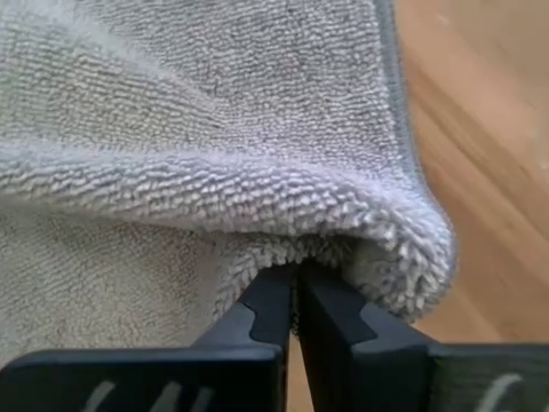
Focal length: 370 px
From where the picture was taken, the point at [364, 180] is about 10.1 centimetres away.
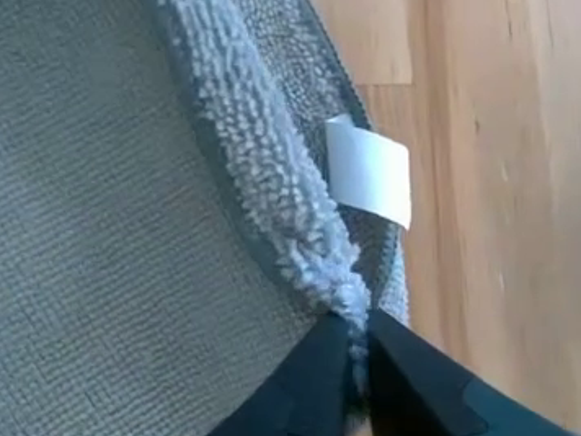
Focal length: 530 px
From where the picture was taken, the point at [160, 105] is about 13.3 centimetres away.
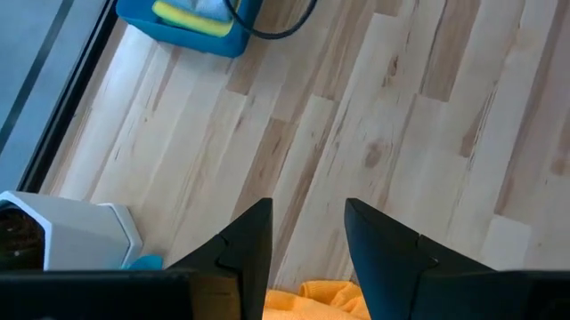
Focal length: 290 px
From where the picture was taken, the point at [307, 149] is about 39.5 centimetres away.
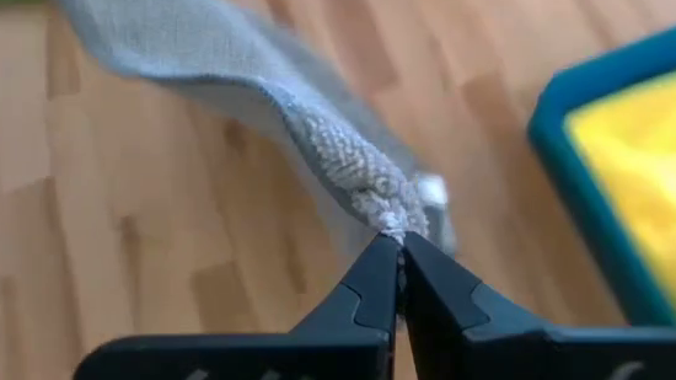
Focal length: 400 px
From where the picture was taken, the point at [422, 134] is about 33.9 centimetres away.
